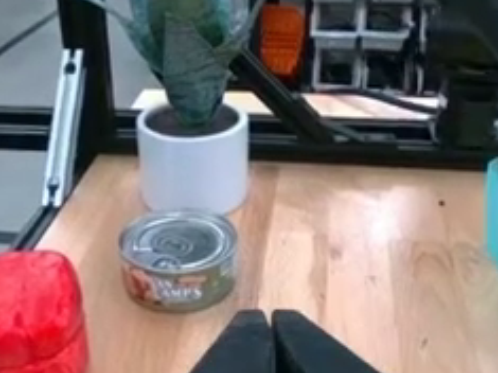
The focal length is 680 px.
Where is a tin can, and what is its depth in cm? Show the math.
Pixel: (179, 246)
Edge pixels: (121, 261), (236, 261)
Apparent size = 236 - 121 = 115 px
Actual size: about 7.9 cm
Depth = focal length * actual size / apparent size = 680 * 7.9 / 115 = 46.7 cm
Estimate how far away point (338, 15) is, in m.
2.22
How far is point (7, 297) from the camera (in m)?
0.39
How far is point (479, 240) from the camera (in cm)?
53.7
